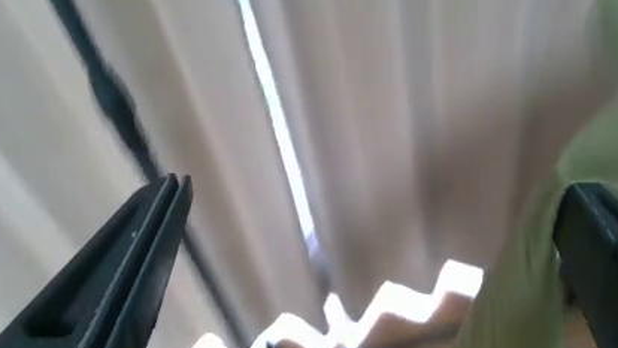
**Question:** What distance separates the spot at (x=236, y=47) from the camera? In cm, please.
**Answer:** About 62.4 cm.

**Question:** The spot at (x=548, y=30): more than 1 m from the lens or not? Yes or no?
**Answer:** No.

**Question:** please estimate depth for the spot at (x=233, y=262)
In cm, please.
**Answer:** About 93.2 cm.

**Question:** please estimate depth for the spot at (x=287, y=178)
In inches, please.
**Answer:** About 30.3 in.

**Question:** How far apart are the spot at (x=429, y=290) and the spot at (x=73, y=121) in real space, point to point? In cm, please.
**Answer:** About 80.0 cm.

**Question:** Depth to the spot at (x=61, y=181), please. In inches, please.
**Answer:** About 28.2 in.

